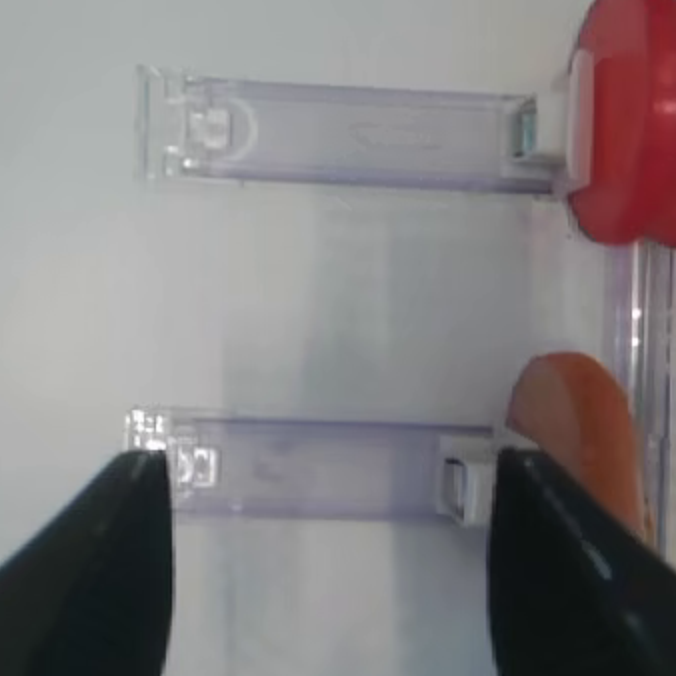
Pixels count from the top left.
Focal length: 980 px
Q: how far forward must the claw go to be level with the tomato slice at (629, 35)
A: About 18.5 cm.
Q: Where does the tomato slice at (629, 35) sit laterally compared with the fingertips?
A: Something like 8.8 cm to the right.
